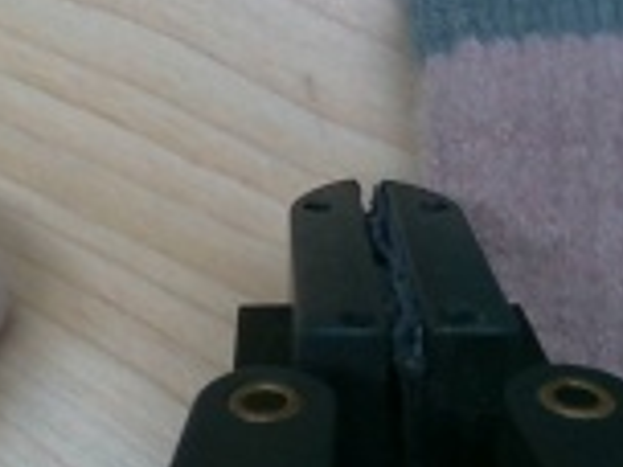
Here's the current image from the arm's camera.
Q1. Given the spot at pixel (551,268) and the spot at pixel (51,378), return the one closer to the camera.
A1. spot at pixel (551,268)

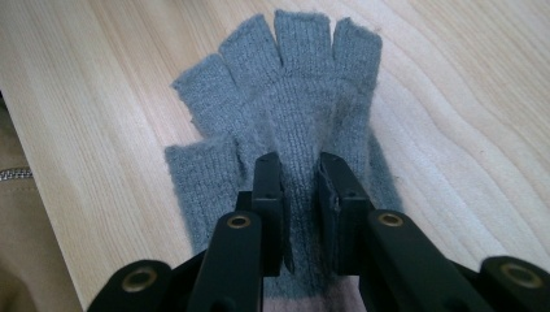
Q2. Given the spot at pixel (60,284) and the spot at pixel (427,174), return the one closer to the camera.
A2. spot at pixel (427,174)

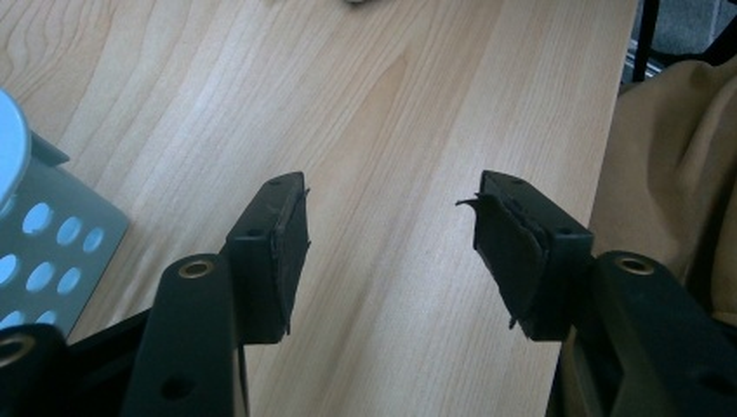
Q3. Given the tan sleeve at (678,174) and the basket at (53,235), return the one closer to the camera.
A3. basket

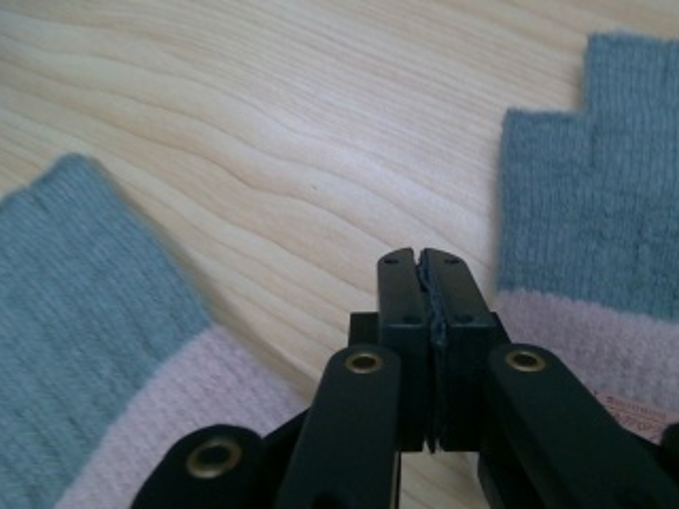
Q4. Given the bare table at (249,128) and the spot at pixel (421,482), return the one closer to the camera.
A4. spot at pixel (421,482)

